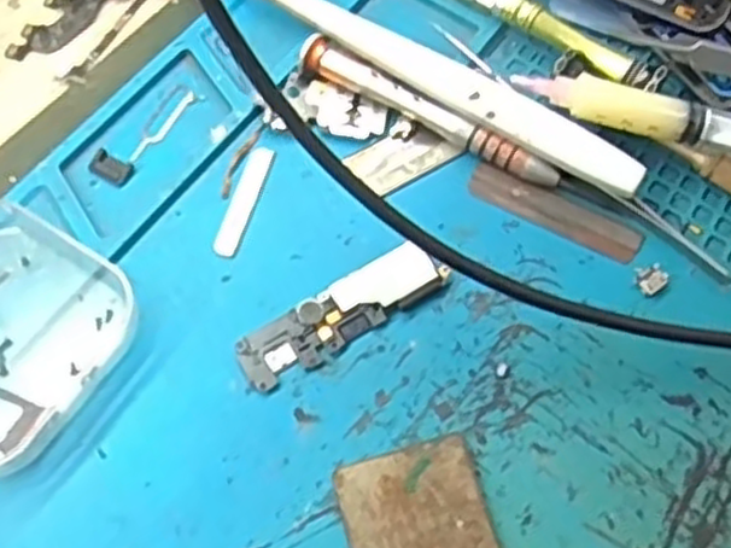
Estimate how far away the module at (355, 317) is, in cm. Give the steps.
Edges: (244, 375), (431, 261)
Real span ≈ 6.4 cm
Apparent span = sqrt((431 - 244)^2 + (375 - 261)^2) = 219 px
Focal length ≈ 890 px
Depth = focal length * real span / apparent span = 890 * 6.4 / 219 = 26.0 cm
